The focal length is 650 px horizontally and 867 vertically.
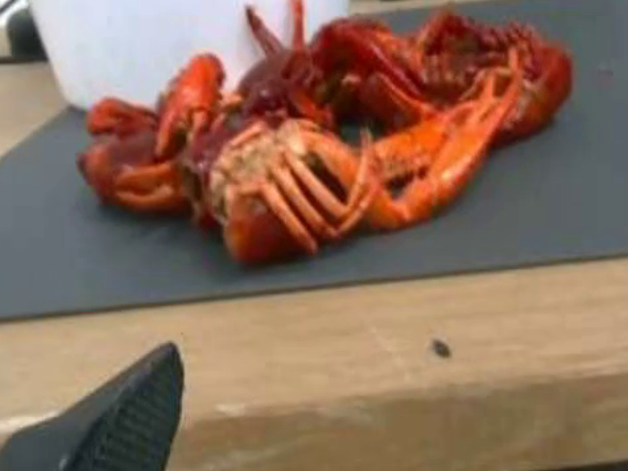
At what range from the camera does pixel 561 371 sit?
14.4 centimetres

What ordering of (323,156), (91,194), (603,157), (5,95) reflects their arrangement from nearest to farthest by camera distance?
(323,156), (603,157), (91,194), (5,95)

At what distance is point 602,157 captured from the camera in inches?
9.26

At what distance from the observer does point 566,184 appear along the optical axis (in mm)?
221

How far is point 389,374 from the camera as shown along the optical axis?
15.4 centimetres

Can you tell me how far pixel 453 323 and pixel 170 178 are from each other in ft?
0.384

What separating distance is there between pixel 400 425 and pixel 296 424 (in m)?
0.025

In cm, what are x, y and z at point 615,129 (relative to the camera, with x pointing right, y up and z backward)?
(12.6, 3.3, -25.6)

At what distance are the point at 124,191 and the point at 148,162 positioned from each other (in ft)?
0.065

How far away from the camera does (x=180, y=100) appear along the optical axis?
24.5cm

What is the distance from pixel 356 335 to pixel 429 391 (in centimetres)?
2.7

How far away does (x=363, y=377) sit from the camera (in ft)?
0.507

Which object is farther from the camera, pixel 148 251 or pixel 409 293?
pixel 148 251

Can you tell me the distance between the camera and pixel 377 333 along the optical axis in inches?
6.63

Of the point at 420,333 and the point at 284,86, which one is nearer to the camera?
the point at 420,333

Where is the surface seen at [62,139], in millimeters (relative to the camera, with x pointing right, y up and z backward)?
(-132, 38, -362)

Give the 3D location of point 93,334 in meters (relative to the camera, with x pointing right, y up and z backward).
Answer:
(-0.063, -0.022, -0.195)

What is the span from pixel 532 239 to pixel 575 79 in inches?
6.08

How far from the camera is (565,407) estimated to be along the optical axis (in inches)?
5.68

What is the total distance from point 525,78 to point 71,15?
0.241 meters

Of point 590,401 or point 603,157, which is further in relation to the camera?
point 603,157

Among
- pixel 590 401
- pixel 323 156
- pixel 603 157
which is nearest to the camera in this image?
pixel 590 401

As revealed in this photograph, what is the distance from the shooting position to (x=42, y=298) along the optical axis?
0.214 m
